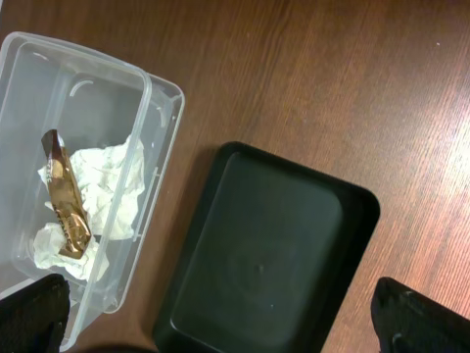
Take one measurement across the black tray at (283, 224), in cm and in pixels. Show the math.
Actual span ≈ 20.1 cm
Edge pixels: (185, 241), (342, 299)
Span in pixels = √((342 - 185)² + (299 - 241)²) = 167 px
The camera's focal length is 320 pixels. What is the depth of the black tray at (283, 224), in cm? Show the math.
Depth = focal length · actual span / span in pixels = 320 · 20.1 / 167 = 38.5 cm
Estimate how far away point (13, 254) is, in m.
0.456
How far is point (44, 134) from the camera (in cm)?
42.1
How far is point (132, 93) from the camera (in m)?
0.423
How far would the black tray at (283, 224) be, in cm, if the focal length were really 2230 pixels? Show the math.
Depth = focal length · actual span / span in pixels = 2230 · 20.1 / 167 = 268.4 cm
